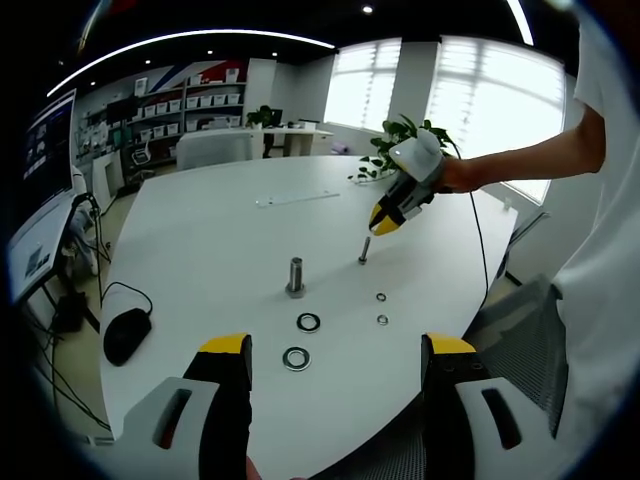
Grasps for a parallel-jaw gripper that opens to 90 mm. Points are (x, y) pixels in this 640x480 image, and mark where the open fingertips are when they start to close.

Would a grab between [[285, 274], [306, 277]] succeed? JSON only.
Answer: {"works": true}

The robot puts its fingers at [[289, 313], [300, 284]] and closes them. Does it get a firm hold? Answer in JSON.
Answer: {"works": false, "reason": "misses"}

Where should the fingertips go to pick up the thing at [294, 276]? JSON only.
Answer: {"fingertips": [[281, 268], [311, 284]]}

